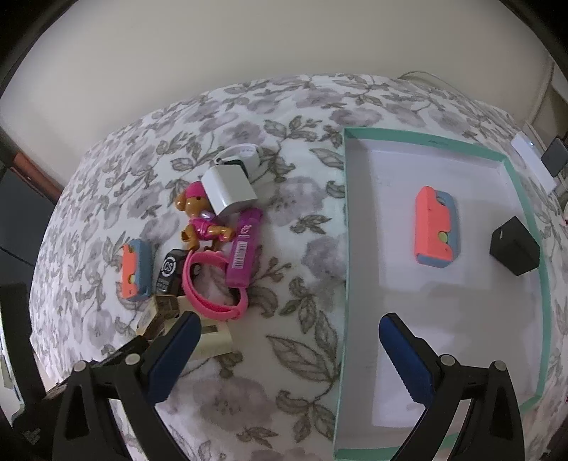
Looking through the camera, point <287, 373> is about fifteen centimetres away.
The z-distance from the camera to point <183, 109> is thirty-five centimetres.
Point <287, 373> and point <381, 286> are ten centimetres apart.
Between point <206, 176> and point <405, 400>, the object deeper in the scene is point <206, 176>.
Point <150, 294> appears at a camera distance of twenty centimetres.
